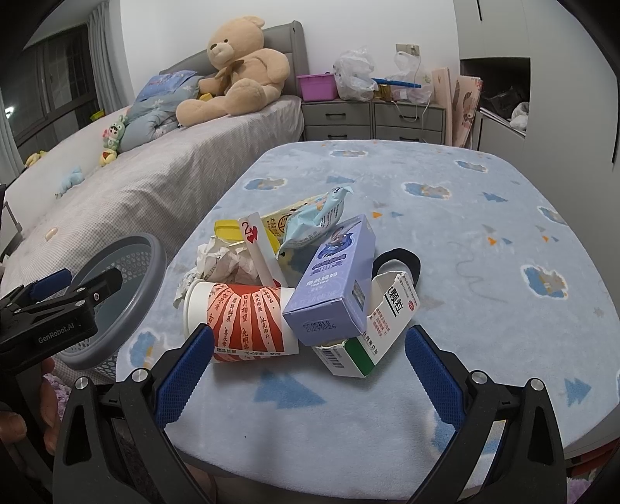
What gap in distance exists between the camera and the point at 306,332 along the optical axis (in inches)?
5.75

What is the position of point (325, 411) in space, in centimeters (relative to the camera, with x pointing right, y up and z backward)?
(1.1, -11.2, -15.0)

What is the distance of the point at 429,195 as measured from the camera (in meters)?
0.343

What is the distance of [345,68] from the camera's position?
103.8cm

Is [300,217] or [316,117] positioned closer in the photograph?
[300,217]

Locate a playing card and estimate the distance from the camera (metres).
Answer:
[258, 248], 0.212 metres

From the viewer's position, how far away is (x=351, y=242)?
193mm

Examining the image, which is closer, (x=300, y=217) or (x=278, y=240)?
(x=300, y=217)

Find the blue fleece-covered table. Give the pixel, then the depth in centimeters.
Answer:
(446, 233), 27.3 centimeters

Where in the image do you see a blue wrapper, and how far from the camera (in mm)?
(318, 217), 228 mm

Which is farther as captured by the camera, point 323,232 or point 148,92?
point 148,92

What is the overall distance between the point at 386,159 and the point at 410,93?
1117mm

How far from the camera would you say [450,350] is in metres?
0.167

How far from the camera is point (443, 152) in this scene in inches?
19.24

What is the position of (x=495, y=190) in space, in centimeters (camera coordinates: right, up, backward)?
(35.9, 13.5, -34.5)

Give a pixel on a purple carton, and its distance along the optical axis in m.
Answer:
(333, 283), 0.146 m

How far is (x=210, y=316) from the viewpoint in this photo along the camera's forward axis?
150 millimetres

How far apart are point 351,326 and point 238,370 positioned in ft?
0.370

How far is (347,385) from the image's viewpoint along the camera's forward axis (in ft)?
0.537

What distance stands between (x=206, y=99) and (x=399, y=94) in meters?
1.310

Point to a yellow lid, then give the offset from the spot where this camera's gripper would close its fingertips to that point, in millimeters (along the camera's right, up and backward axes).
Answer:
(229, 231), offset (-82, 65, -98)

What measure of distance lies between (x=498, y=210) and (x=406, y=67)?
1.422 metres
